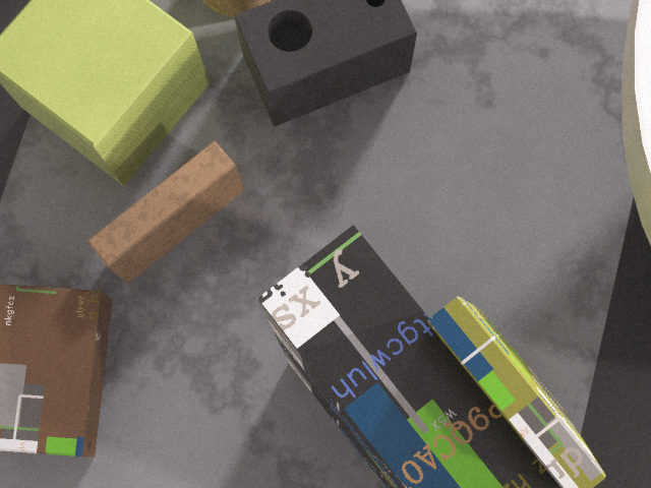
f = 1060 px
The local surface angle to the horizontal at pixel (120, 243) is 0°.
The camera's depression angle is 78°.
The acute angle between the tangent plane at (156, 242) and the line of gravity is 0°.
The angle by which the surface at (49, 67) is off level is 0°.
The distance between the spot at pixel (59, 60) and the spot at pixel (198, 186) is 0.07 m.
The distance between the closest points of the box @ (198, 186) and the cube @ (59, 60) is 0.02 m.
